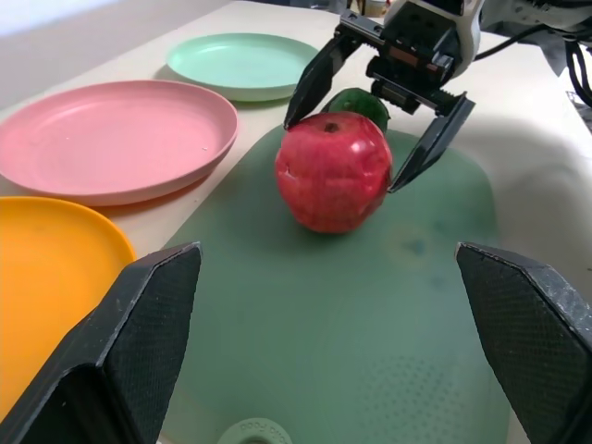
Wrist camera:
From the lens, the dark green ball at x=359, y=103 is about 0.27 metres away.
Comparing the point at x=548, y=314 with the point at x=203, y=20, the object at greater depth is the point at x=203, y=20.
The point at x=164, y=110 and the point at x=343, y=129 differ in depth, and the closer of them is the point at x=343, y=129.
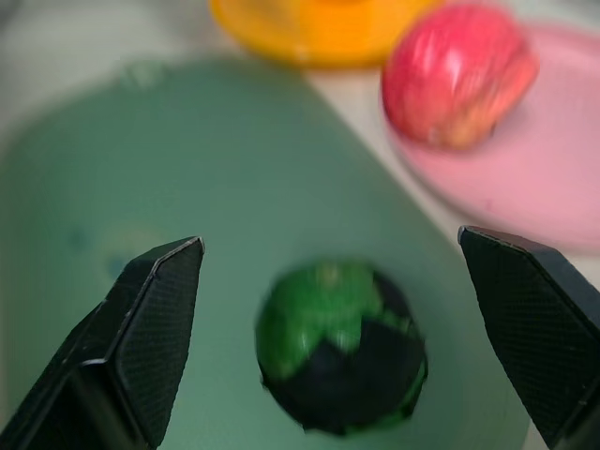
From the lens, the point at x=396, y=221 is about 0.20 metres away.
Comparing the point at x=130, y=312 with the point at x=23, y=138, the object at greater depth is the point at x=23, y=138.
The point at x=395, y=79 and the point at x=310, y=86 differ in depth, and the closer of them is the point at x=395, y=79.
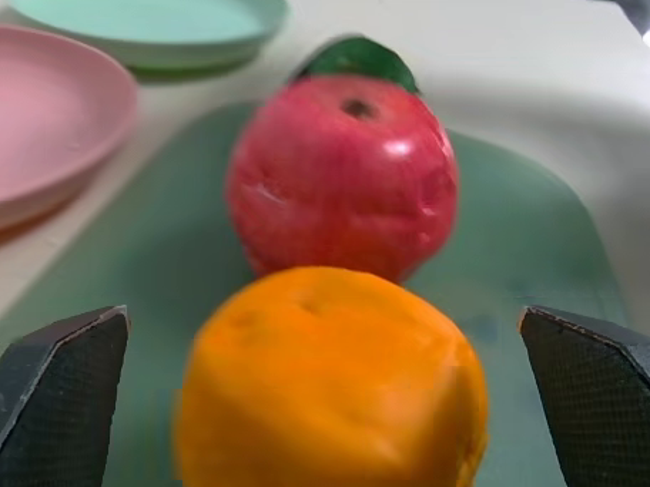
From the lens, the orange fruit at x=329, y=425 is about 0.09 metres away.
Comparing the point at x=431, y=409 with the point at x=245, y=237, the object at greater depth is the point at x=245, y=237.
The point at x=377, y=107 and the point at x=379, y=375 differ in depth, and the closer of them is the point at x=379, y=375.
